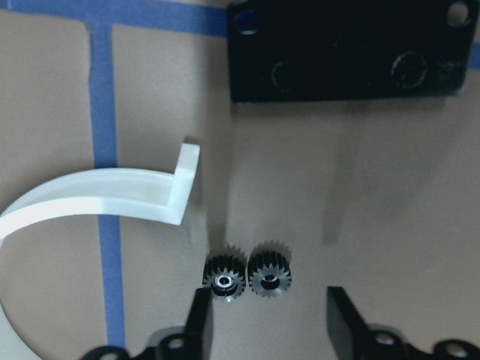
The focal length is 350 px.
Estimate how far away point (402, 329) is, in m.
0.204
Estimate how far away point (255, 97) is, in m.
0.131
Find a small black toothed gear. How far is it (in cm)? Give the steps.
Position in the image: (268, 268)
Edge pixels: (269, 251), (269, 296)
Apparent size = 296 − 251 = 45 px
Physical size ≈ 2.3 cm
Depth = focal length × physical size / apparent size = 350 × 2.3 / 45 = 17.9 cm
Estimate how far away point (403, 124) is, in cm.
14.9
